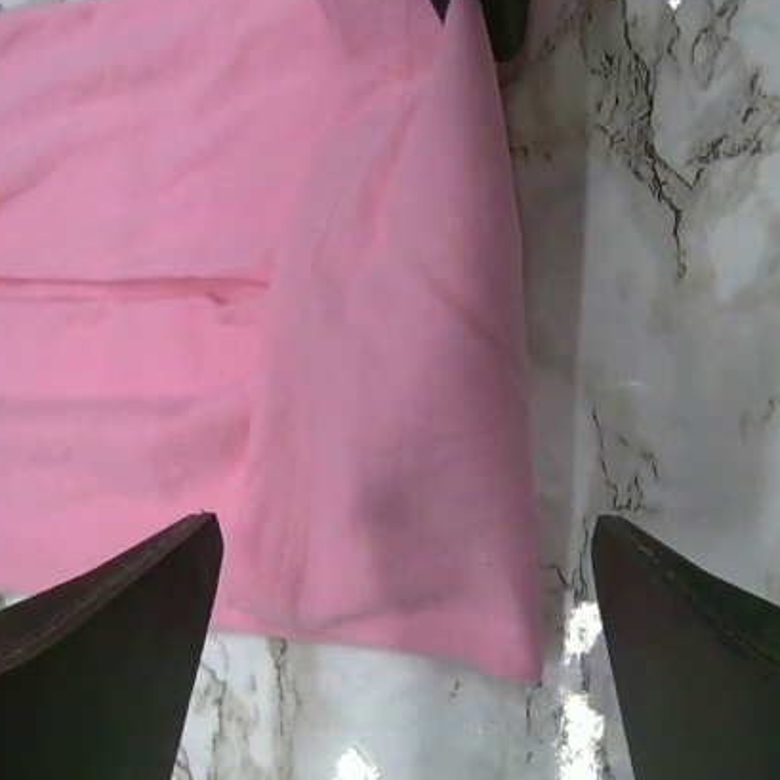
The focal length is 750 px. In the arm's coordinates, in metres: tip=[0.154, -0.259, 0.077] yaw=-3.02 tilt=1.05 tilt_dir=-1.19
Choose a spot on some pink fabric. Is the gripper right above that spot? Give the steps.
Pink fabric: at (180, 235)
Going straight down, the gripper lands at: (461, 533)
Error right in the image ~ -0.112 m
Error up in the image ~ 0.100 m
Image right, in the arm's axes = (cos(yaw), sin(yaw)) = (cos(-3.02), sin(-3.02)) = (-0.993, -0.121)
Image up, in the arm's axes = (-sin(yaw), cos(yaw)) = (0.121, -0.993)
Move = error right * image right + error up * image up = -0.112 * (-0.993, -0.121) + 0.100 * (0.121, -0.993) = (0.123, -0.086) m
Goal = tip + move = (0.154, -0.259) + (0.123, -0.086) = (0.277, -0.345) m
Length of the move = sqrt(0.123**2 + (-0.086)**2) = 0.150 m
Lined up (within 0.02 m)? 0.150 >= 0.02, so no
